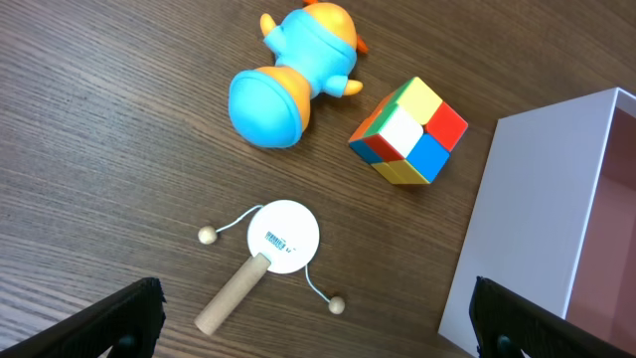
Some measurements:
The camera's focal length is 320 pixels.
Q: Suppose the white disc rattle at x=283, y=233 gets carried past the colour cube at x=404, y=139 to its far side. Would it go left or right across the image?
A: right
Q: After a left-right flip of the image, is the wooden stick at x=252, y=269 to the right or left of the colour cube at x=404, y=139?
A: right
